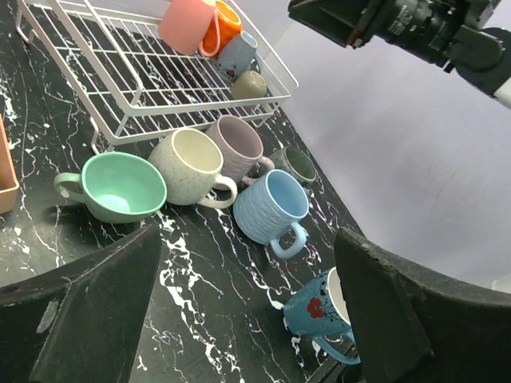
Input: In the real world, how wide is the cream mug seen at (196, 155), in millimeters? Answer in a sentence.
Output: A gripper closing on the cream mug seen at (196, 155) needs an opening of about 86 millimeters.
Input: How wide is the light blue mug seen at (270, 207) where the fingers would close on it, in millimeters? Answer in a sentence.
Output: The width across the light blue mug seen at (270, 207) works out to 117 millimeters.
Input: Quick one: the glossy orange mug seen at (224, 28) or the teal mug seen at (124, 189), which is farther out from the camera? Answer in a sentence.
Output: Comparing the teal mug seen at (124, 189) with the glossy orange mug seen at (224, 28), the object at greater depth is the glossy orange mug.
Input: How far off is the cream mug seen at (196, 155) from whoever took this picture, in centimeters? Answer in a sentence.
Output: The z-distance from the camera to the cream mug seen at (196, 155) is 44.8 centimeters.
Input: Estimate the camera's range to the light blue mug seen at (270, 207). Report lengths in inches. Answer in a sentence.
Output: The light blue mug seen at (270, 207) sits 18.3 inches from the camera.
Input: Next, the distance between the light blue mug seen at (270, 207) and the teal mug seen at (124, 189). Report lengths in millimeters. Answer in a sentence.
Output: The straight-line distance between the light blue mug seen at (270, 207) and the teal mug seen at (124, 189) is 203 millimeters.
